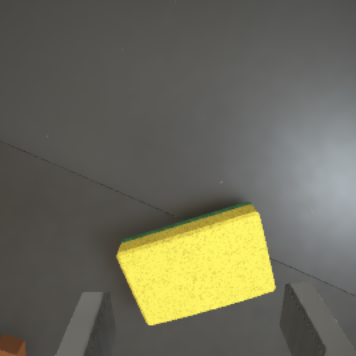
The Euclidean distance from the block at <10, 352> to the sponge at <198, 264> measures 19cm.
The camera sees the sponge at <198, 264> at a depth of 21cm.
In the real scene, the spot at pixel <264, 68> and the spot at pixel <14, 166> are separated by 19cm, point to point.
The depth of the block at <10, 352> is 23cm.
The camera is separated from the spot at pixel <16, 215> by 23cm.
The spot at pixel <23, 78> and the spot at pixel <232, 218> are 18cm apart.
